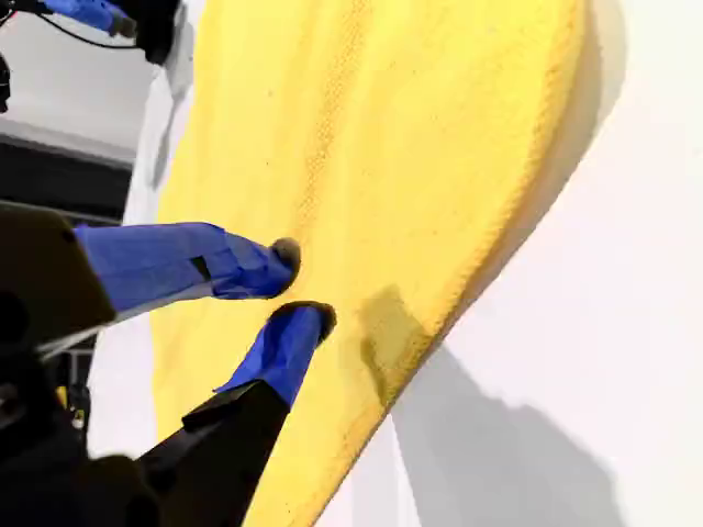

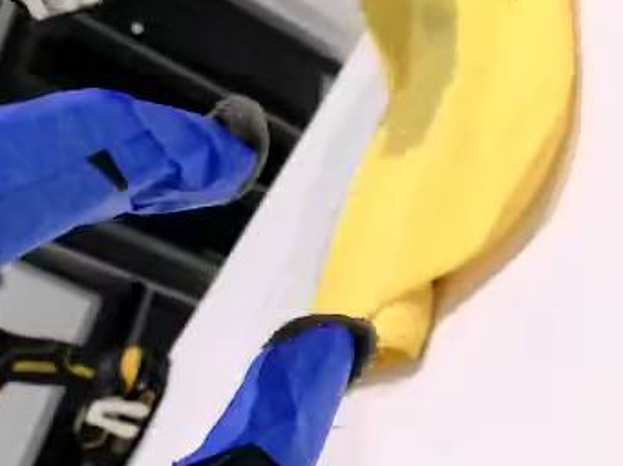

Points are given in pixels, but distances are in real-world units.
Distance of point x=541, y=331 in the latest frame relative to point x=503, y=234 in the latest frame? ~5.8 cm
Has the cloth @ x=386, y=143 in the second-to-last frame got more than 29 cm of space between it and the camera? no
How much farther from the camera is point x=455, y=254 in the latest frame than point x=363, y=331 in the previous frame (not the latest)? 13.5 cm
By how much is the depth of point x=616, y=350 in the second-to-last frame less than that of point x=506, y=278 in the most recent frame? 17.4 cm
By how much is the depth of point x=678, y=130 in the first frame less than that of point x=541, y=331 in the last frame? 14.3 cm
